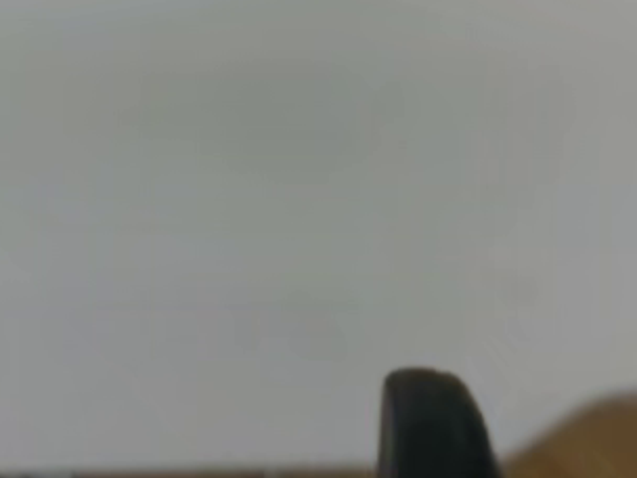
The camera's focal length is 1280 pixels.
1. What's the range from the camera to the spot at (200,147)? [meters]
0.467 metres
2. What's the range from the camera to the spot at (485,250)? [meters]
0.464 metres
3. Taking 0.69 metres as the threshold, is the spot at (524,135) beyond it from the camera?
no
4. What's the distance from my viewpoint to the spot at (286,451)? [meters]
0.436 metres
5. How far back from the lens is the spot at (449,133)? [meters]
0.476 metres
